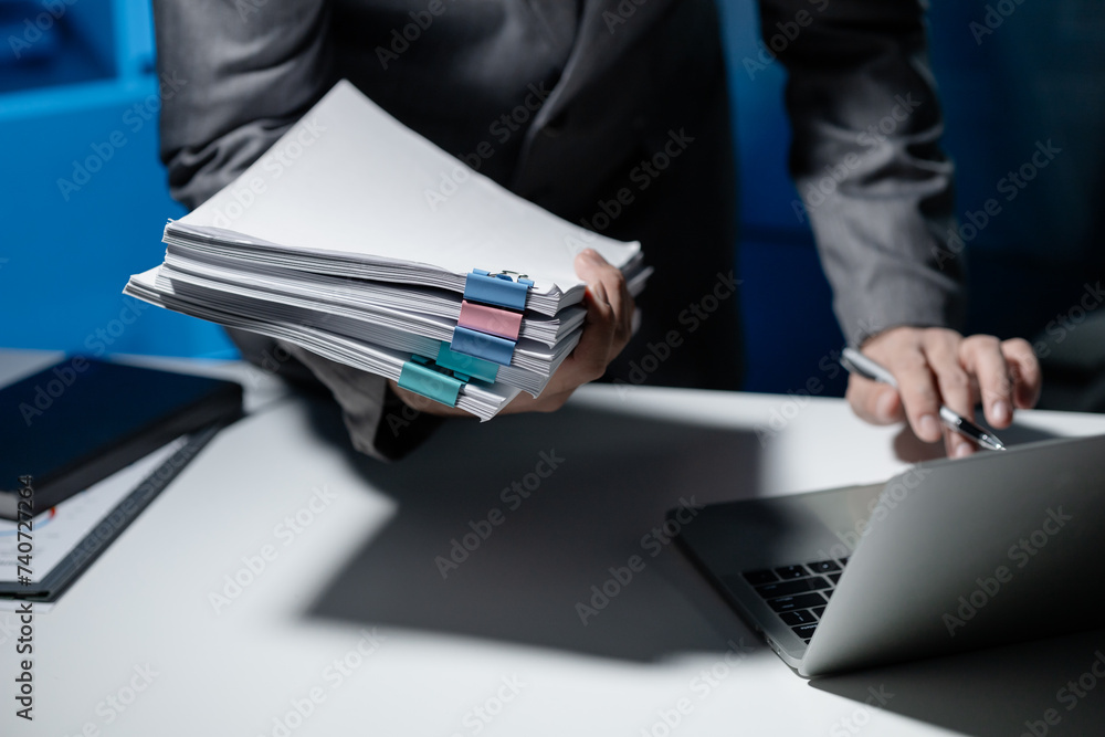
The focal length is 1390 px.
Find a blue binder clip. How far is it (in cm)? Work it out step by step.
Location: (497, 288)
Endpoints: (464, 284), (528, 293)
Span in the image = √((528 − 464)² + (293 − 284)²) = 65 px
Real span ≈ 4.0 cm
Depth = focal length × real span ÷ span in the image = 1390 × 4.0 ÷ 65 = 85.5 cm
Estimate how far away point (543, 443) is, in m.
1.196
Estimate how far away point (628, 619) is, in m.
0.937
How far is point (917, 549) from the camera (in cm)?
81.1
